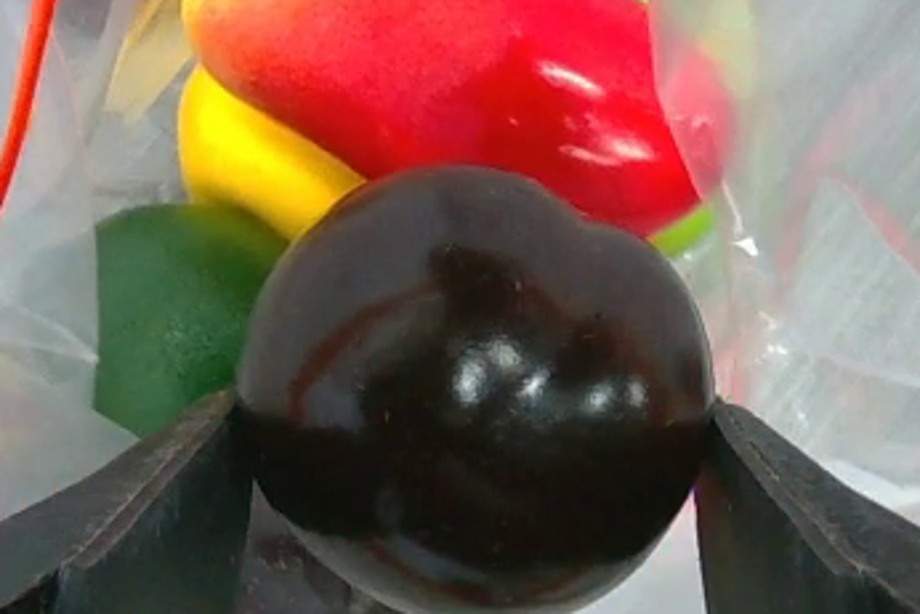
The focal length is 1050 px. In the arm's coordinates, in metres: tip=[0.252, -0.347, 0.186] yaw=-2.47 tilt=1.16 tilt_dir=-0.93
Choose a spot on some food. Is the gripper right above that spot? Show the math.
Food: at (474, 386)
Spot straight below the gripper: (464, 423)
Gap right in the picture ≈ -0.001 m
Gap up in the picture ≈ -0.002 m
Picture right, in the arm's axes = (cos(yaw), sin(yaw)) = (cos(-2.47), sin(-2.47)) = (-0.783, -0.622)
Picture up, in the arm's axes = (-sin(yaw), cos(yaw)) = (0.622, -0.783)
Move = gap right × picture right + gap up × picture up = -0.001 × (-0.783, -0.622) + (-0.002) × (0.622, -0.783) = (0.000, 0.002) m
Goal = tip + move = (0.252, -0.347) + (0.000, 0.002) = (0.252, -0.345) m
Length of the move = √(0.000² + 0.002²) = 0.002 m
Lined up (within 0.02 m)? 0.002 < 0.02, so yes
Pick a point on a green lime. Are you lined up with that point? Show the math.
Green lime: at (179, 267)
Spot straight below the gripper: (464, 423)
Gap right in the picture ≈ -0.058 m
Gap up in the picture ≈ 0.045 m
Picture right, in the arm's axes = (cos(yaw), sin(yaw)) = (cos(-2.47), sin(-2.47)) = (-0.783, -0.622)
Picture up, in the arm's axes = (-sin(yaw), cos(yaw)) = (0.622, -0.783)
Move = gap right × picture right + gap up × picture up = -0.058 × (-0.783, -0.622) + 0.045 × (0.622, -0.783) = (0.073, 0.001) m
Goal = tip + move = (0.252, -0.347) + (0.073, 0.001) = (0.325, -0.346) m
Length of the move = √(0.073² + 0.001²) = 0.073 m
Lined up (within 0.02 m)? 0.073 ≥ 0.02, so no
